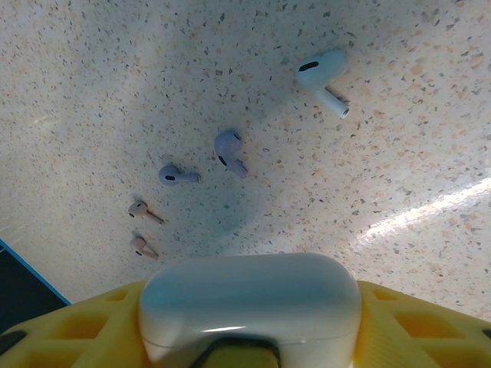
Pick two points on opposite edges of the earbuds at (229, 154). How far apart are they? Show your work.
Real span ≈ 2.6 cm
Edge pixels: (225, 129), (232, 171)
Apparent span = √((232 - 225)² + (171 - 129)²) = 43 px
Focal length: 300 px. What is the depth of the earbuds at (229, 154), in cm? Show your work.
Distance = focal length · real span / apparent span = 300 · 2.6 / 43 = 18.1 cm
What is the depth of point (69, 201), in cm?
34.6
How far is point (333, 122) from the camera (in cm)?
15.5
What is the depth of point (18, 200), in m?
0.418
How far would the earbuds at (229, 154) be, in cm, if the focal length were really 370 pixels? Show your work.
Distance = focal length · real span / apparent span = 370 · 2.6 / 43 = 22.4 cm
